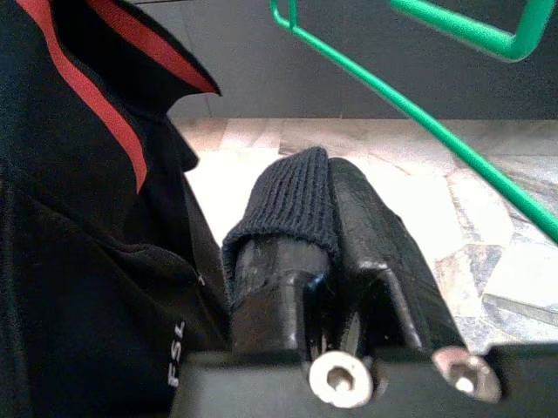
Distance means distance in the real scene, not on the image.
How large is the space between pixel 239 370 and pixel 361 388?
2.0 cm

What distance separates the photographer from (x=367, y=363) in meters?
0.062

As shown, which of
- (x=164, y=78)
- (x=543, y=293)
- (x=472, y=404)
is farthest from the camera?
(x=543, y=293)

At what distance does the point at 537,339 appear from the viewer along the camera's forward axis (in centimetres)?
76.3

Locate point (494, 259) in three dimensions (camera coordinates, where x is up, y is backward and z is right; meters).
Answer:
(-0.144, -0.896, 0.555)

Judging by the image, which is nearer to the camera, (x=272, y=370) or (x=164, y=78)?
(x=272, y=370)

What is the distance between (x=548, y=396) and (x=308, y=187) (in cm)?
5.1

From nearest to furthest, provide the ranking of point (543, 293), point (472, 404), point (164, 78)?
point (472, 404) < point (164, 78) < point (543, 293)

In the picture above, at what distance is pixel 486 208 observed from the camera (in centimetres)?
100.1

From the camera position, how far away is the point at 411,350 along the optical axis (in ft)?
0.211

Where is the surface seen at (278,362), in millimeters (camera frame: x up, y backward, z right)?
(-27, -61, 0)

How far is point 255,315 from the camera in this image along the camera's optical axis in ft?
0.240

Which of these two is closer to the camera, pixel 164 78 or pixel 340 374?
pixel 340 374

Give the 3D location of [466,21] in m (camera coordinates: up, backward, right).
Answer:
(0.060, -0.115, 0.062)

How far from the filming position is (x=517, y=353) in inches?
2.38

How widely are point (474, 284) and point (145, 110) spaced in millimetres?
888

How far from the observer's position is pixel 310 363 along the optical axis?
62mm

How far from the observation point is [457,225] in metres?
0.976

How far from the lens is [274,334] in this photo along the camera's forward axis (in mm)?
70

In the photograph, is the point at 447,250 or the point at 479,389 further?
the point at 447,250

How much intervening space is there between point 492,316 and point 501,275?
4.63 inches

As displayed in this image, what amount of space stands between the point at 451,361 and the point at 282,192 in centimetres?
4.4
